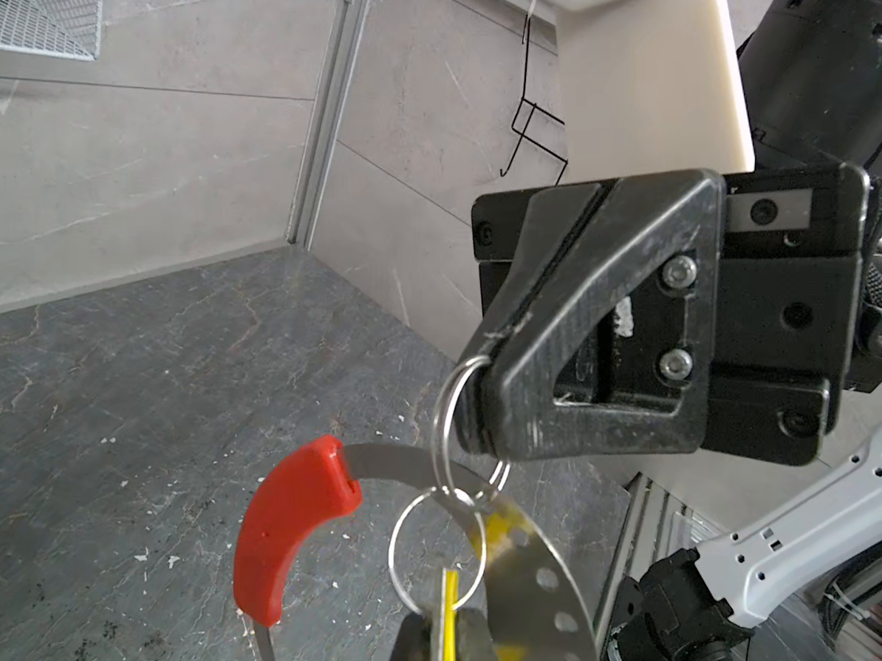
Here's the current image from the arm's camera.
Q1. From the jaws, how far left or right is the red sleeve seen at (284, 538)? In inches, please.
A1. Left: 1.3 in.

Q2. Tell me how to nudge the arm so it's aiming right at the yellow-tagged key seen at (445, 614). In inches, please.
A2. Right: 0.0 in, up: 0.4 in.

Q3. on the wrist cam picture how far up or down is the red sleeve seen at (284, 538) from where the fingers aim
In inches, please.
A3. Up: 0.3 in.

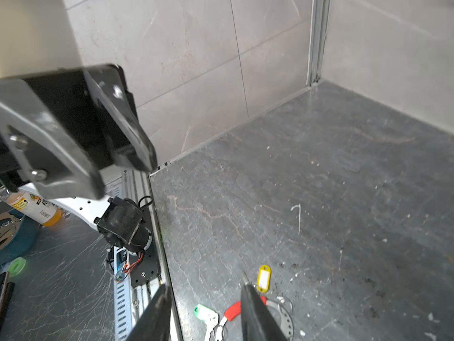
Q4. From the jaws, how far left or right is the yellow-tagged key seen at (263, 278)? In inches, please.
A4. Right: 4.6 in.

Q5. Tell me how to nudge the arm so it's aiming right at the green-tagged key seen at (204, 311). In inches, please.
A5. Right: 0.0 in, down: 11.9 in.

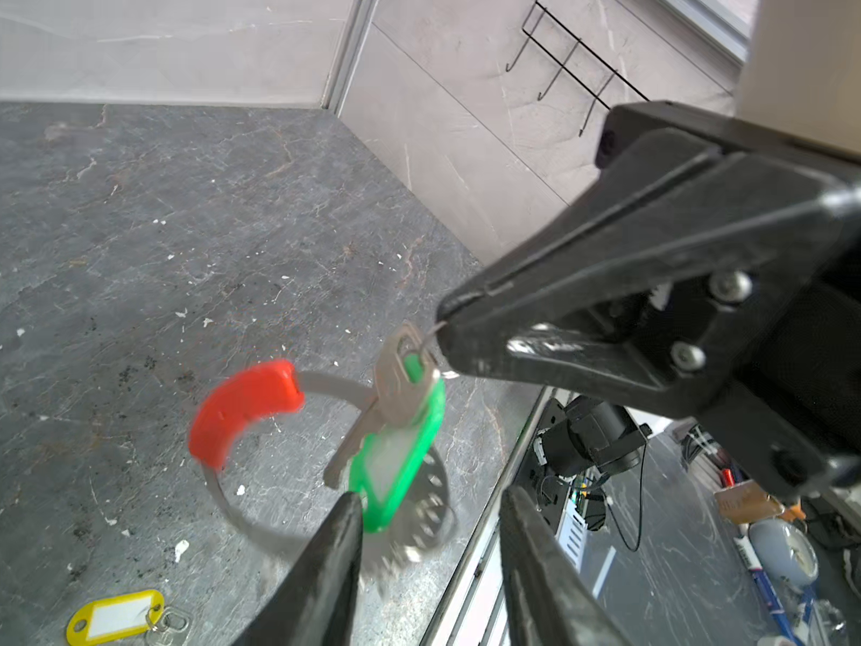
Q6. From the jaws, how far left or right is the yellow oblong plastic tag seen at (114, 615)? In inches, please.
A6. Left: 8.1 in.

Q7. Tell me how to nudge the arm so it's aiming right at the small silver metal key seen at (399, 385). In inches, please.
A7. Left: 0.3 in, up: 1.1 in.

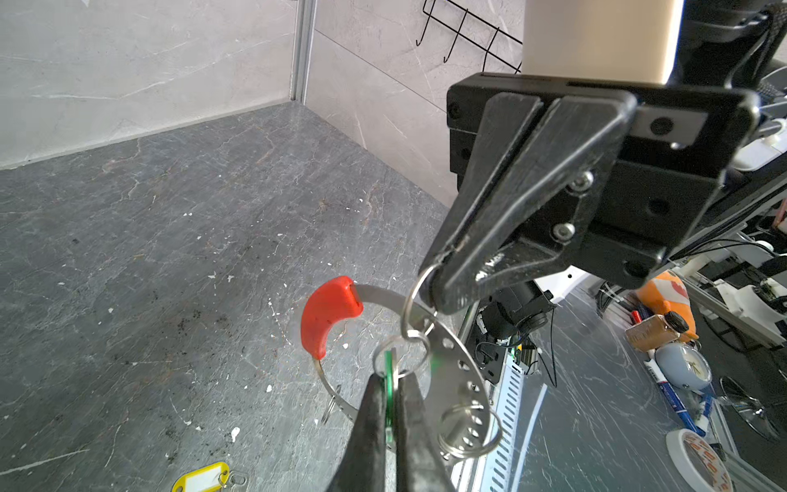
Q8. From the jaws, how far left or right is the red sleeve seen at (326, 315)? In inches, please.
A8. Left: 1.1 in.

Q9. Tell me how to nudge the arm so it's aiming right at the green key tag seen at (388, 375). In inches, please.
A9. Left: 0.0 in, up: 0.3 in.

